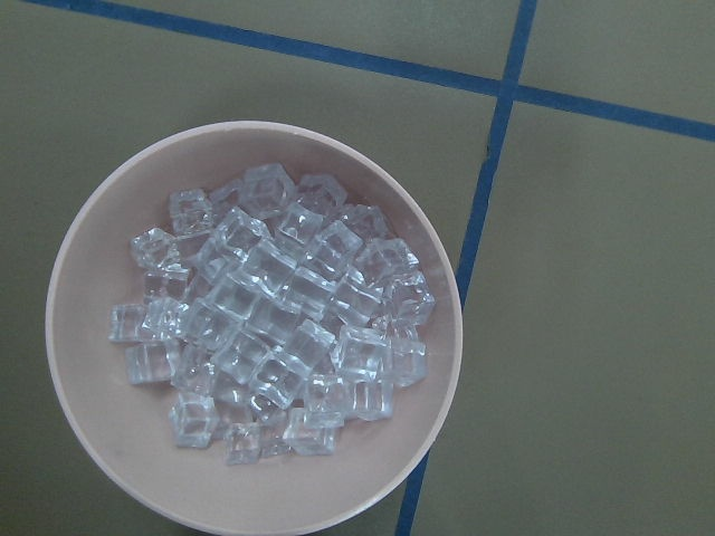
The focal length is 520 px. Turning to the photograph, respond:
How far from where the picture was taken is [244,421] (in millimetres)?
302

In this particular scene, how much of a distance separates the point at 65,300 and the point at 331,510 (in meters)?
0.17

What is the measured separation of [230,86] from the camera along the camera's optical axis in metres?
0.34

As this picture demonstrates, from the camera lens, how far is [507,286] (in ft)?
1.09

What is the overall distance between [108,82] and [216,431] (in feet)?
0.77

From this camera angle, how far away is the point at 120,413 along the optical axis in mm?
280

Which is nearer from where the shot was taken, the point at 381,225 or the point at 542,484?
the point at 381,225

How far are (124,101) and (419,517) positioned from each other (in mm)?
339

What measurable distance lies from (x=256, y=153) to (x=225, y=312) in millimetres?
88

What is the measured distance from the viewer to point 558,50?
321 millimetres

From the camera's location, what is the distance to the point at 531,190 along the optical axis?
32.8 cm

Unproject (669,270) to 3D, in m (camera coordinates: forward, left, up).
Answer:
(0.326, -0.197, -0.003)

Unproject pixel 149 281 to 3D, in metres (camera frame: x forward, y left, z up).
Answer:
(0.298, 0.121, -0.009)

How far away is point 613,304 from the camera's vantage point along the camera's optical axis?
33.0cm

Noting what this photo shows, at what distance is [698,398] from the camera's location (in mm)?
331

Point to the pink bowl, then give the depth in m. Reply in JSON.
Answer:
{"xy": [83, 222], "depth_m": 0.248}

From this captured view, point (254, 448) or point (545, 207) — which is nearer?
point (254, 448)
